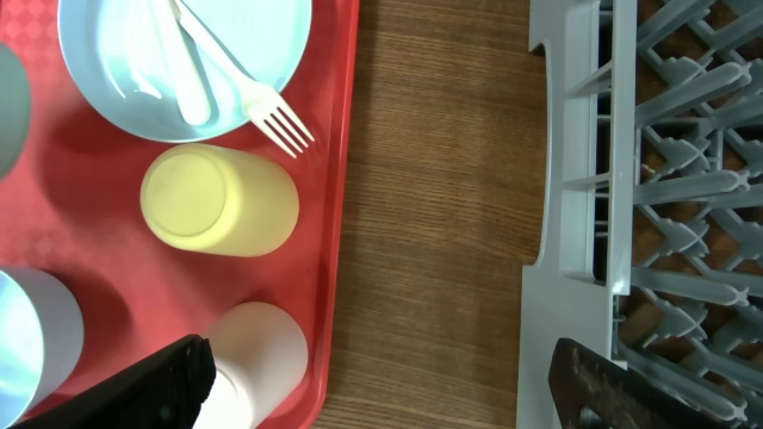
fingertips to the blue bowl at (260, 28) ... 269 mm
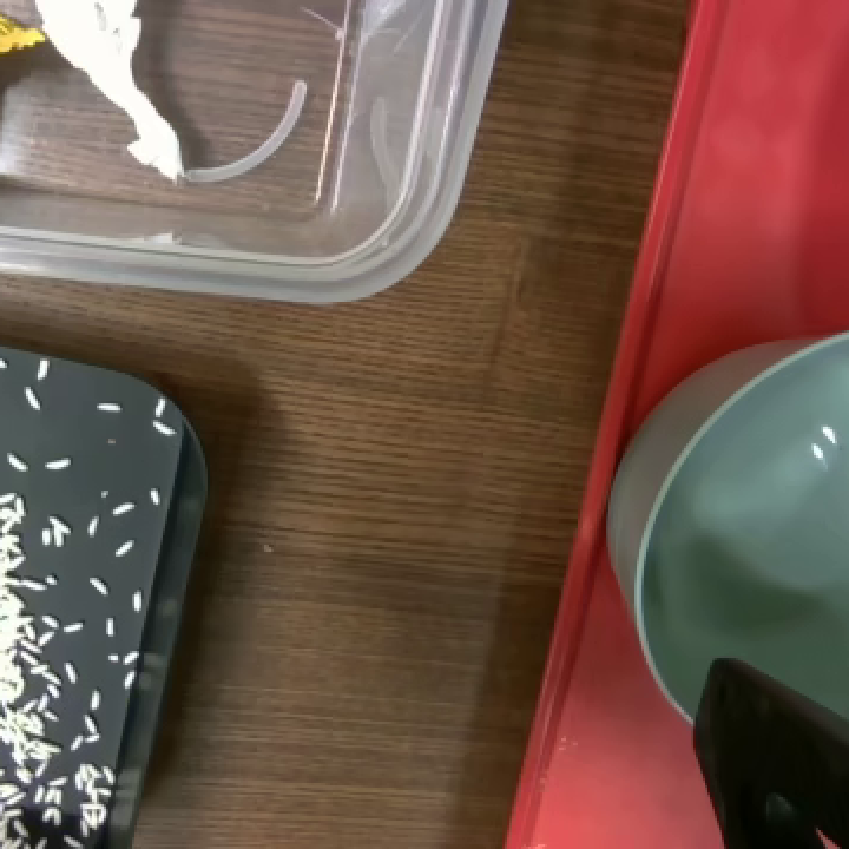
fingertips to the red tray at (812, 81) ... 214 mm
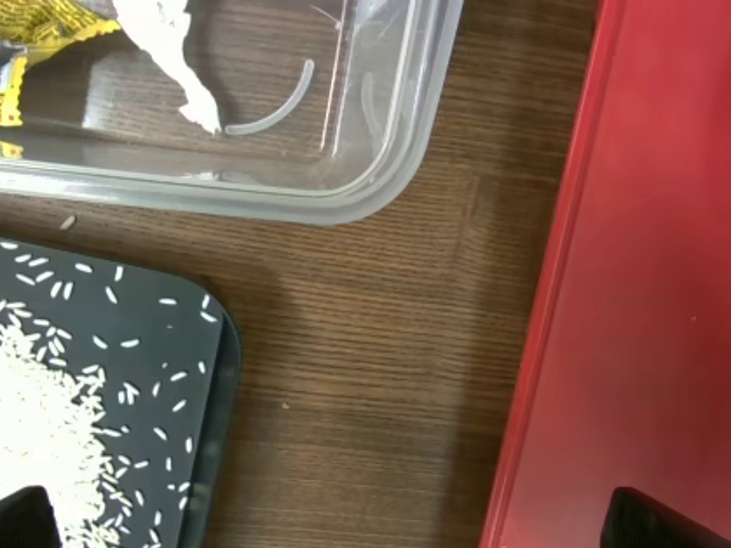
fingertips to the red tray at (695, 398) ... 213 mm
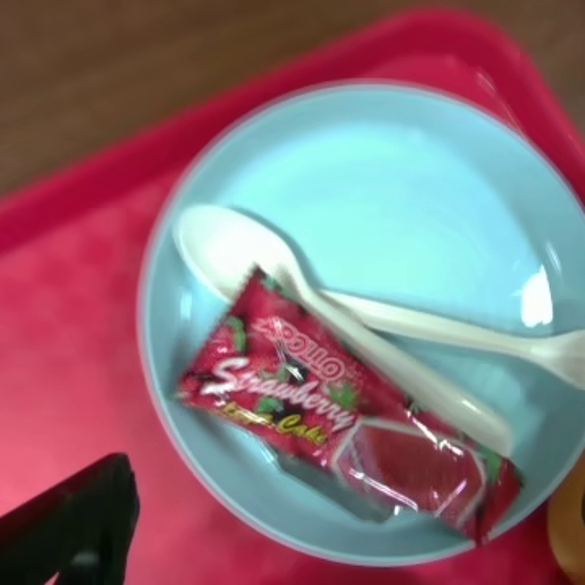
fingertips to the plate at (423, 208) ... 154 mm
